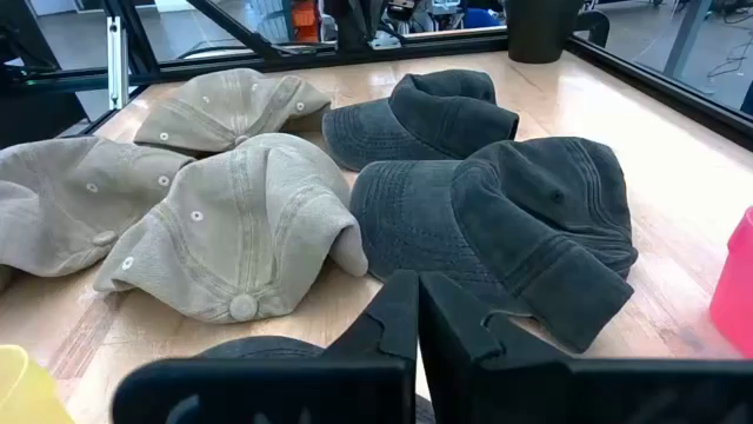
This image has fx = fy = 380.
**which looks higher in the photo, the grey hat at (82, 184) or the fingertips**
the grey hat at (82, 184)

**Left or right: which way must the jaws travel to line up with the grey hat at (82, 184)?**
left

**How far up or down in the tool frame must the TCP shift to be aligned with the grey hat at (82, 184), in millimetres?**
down by 35

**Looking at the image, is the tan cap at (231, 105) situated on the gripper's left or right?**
left

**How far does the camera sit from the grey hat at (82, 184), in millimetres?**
326

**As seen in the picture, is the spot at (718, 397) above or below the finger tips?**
below

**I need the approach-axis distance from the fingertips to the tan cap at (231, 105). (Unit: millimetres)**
326

